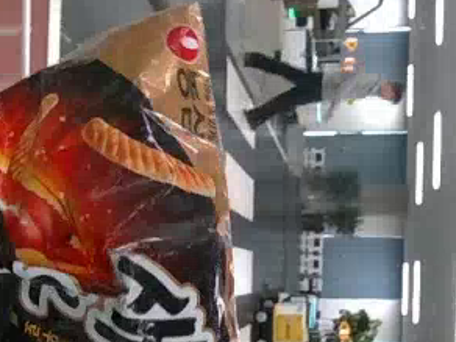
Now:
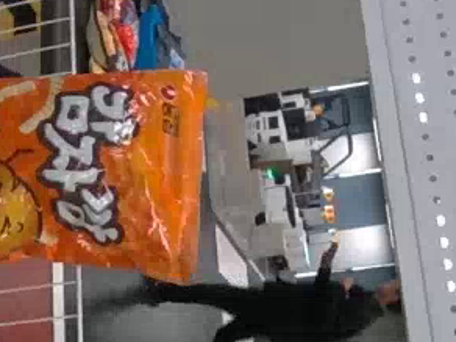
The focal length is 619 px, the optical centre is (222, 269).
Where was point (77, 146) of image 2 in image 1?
out of view
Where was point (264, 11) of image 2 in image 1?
out of view
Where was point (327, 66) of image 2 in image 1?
out of view
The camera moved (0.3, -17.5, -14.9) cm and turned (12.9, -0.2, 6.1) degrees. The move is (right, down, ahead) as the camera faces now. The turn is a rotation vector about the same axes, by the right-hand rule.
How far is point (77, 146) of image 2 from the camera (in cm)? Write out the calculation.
In image 1: out of view, so can't triangulate
Depth ≈ 42.9 cm
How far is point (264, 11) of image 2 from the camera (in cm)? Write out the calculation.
In image 1: out of view, so can't triangulate
Depth ≈ 206.0 cm
